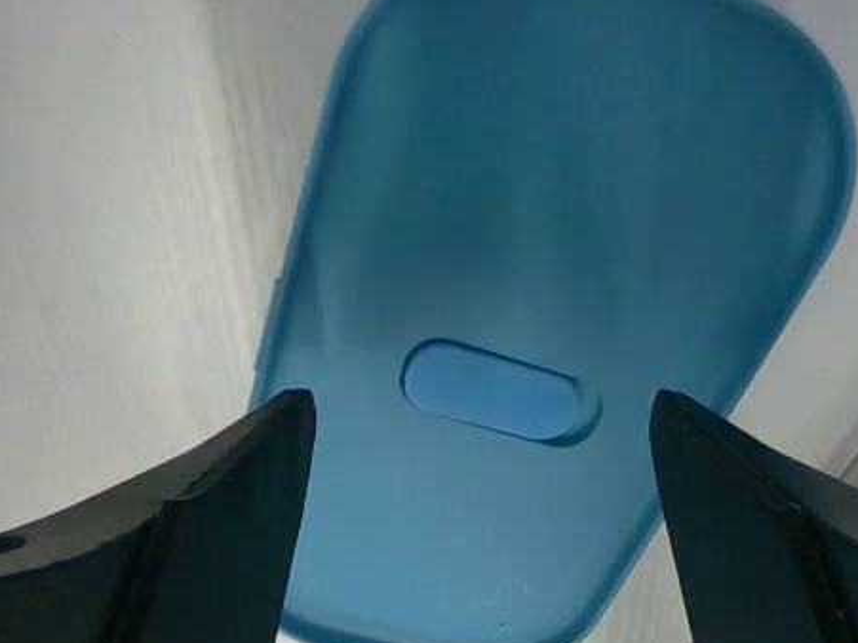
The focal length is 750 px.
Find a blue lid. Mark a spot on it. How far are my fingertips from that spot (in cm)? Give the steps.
Where the fingertips would meet: at (479, 409), depth ~ 14.9 cm
Blue lid: at (581, 179), depth ~ 14.3 cm
Forward = object depth - fingertip depth = 14.3 - 14.9 = -0.6 cm
Right of the fingertips ~ 1.9 cm
Down from the fingertips ~ -4.5 cm
Total distance = sqrt(forward**2 + right**2 + down**2) = sqrt((-0.6)**2 + 1.9**2 + (-4.5)**2) = 4.9 cm
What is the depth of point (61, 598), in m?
0.063
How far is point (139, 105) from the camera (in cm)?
18.5
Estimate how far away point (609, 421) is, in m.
0.171
